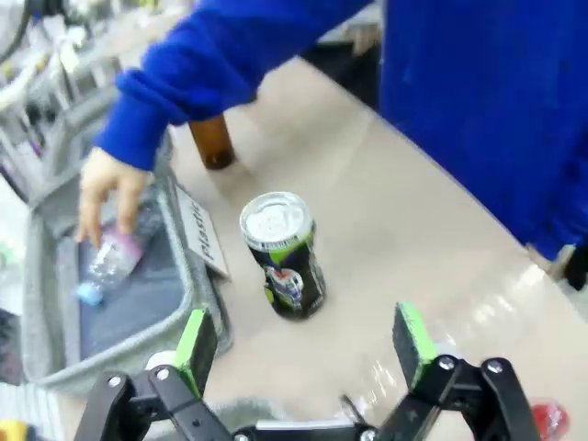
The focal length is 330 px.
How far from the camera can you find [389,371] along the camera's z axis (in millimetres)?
293

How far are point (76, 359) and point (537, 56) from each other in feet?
2.110

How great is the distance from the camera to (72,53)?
153.9cm

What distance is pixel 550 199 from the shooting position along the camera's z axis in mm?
372

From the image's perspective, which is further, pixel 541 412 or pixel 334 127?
pixel 334 127

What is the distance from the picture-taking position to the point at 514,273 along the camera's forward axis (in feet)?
1.103

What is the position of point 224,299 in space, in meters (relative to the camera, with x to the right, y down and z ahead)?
(-0.079, 0.081, 0.364)

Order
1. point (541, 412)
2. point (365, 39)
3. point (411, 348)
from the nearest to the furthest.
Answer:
point (411, 348) → point (541, 412) → point (365, 39)

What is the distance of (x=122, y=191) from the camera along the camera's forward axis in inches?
12.58

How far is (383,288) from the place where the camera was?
35.2 cm

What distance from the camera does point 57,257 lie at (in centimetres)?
40.1

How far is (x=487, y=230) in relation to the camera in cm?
38.0

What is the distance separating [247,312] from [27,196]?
2.208 m

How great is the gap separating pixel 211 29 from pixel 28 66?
2.542 metres

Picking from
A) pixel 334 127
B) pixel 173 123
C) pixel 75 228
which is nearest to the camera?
pixel 173 123

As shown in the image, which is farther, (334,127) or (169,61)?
(334,127)

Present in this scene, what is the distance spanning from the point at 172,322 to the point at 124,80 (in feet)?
0.809

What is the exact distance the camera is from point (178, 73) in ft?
0.983

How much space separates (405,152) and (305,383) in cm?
36.3

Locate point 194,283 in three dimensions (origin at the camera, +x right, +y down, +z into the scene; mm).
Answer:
(-85, 47, 271)

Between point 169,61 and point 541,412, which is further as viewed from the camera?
point 169,61

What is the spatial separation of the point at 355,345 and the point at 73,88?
2109 millimetres

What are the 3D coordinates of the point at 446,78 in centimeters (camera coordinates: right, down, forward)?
(21.2, -20.8, 39.9)
